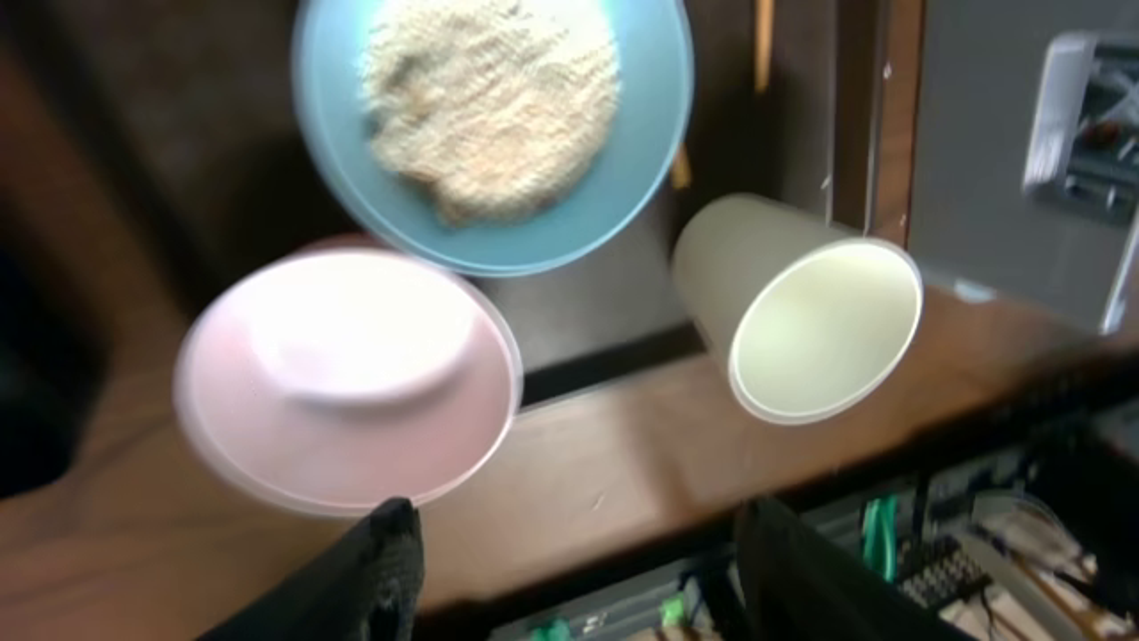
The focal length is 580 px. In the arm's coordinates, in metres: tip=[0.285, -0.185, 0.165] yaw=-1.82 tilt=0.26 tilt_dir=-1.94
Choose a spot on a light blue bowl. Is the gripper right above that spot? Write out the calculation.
Light blue bowl: at (484, 250)
Spot straight below the gripper: (479, 249)
Offset right in the picture: about 0.001 m
Offset up in the picture: about -0.001 m
Picture right, in the arm's axes = (cos(yaw), sin(yaw)) = (cos(-1.82), sin(-1.82)) = (-0.247, -0.969)
Picture up, in the arm's axes = (-sin(yaw), cos(yaw)) = (0.969, -0.247)
Move = offset right * picture right + offset up * picture up = 0.001 * (-0.247, -0.969) + (-0.001) * (0.969, -0.247) = (-0.001, -0.001) m
New position = tip + move = (0.285, -0.185) + (-0.001, -0.001) = (0.284, -0.186) m
Distance to move = sqrt((-0.001)^2 + (-0.001)^2) = 0.001 m
Lined up (within 0.02 m)? 0.001 < 0.02, so yes
